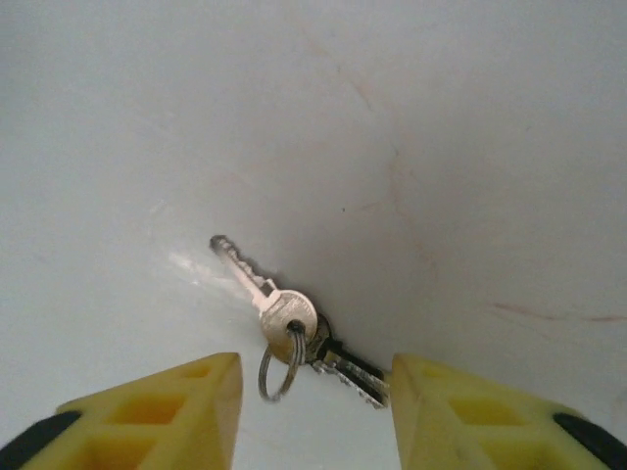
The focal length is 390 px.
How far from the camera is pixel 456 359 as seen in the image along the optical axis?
0.101 meters

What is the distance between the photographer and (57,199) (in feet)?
0.410

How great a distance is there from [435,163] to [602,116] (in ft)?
0.117

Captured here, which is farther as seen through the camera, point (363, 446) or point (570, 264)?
point (363, 446)

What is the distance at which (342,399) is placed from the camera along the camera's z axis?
112 mm

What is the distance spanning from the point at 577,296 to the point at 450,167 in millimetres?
43

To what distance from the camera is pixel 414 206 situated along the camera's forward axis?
9.7 centimetres

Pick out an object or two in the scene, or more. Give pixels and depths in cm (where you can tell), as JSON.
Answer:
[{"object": "tabletop", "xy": [460, 137], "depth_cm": 9.1}, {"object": "key", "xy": [265, 293], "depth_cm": 11.2}, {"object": "ring", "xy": [276, 367]}]

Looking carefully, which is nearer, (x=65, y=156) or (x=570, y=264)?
(x=570, y=264)

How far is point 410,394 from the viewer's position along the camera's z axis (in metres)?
0.079

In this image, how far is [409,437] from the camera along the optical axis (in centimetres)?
7.9

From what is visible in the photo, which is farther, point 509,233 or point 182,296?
point 182,296

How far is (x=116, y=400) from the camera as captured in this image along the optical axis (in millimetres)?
68

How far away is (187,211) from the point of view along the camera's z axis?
0.372 feet

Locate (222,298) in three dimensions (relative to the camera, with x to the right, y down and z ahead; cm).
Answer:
(-2.7, 1.9, 11.6)

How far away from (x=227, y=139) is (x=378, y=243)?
0.050 meters

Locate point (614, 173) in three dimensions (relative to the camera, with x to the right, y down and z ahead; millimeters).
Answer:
(67, -14, 84)

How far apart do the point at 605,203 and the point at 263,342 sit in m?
0.095
